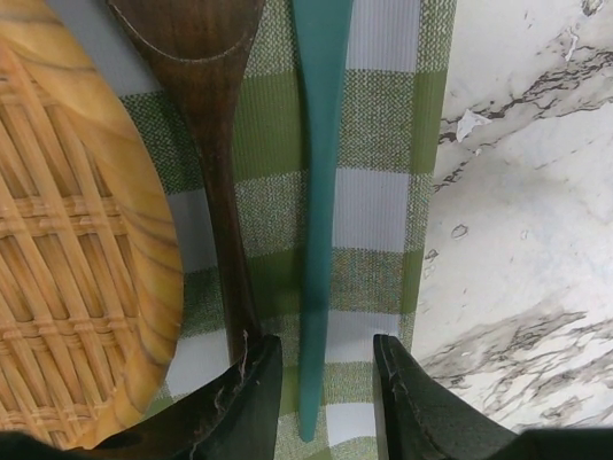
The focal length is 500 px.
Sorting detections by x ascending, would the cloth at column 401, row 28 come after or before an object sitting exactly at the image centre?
after
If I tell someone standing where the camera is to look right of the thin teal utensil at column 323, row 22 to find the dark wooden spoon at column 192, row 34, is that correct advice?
no
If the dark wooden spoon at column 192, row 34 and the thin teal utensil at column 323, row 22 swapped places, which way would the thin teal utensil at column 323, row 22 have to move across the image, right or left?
left
